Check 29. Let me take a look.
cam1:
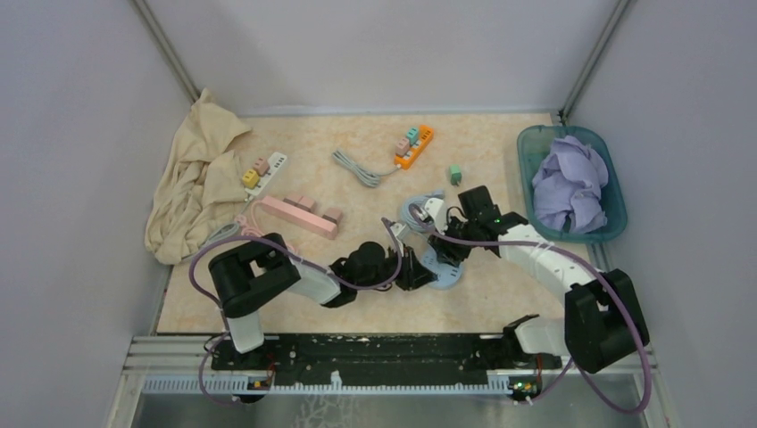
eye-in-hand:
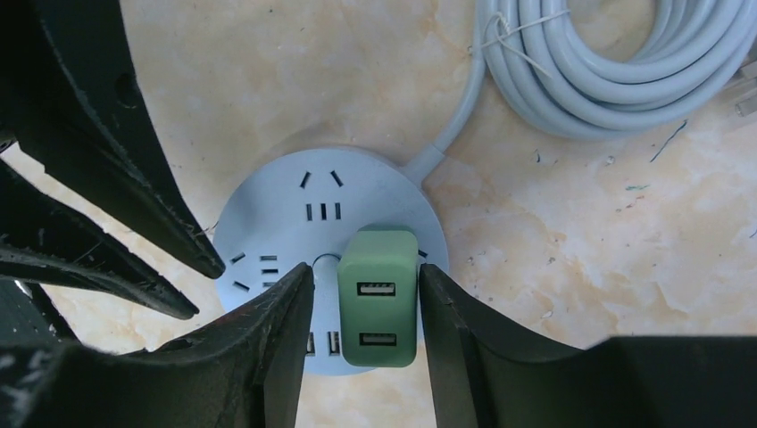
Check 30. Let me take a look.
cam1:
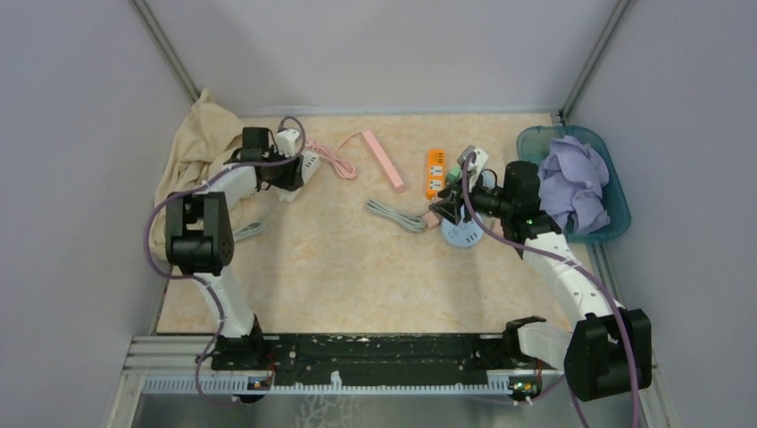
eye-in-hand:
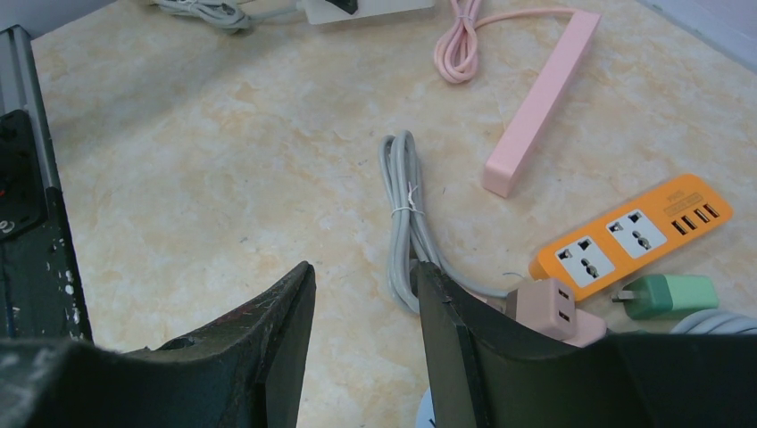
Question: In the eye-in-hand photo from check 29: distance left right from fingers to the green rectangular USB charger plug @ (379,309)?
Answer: right: 0.4 centimetres

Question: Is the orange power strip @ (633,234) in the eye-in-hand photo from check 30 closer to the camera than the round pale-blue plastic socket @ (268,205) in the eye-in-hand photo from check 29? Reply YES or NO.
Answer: NO

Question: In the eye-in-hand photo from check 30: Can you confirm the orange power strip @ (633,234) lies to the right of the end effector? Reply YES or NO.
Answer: YES

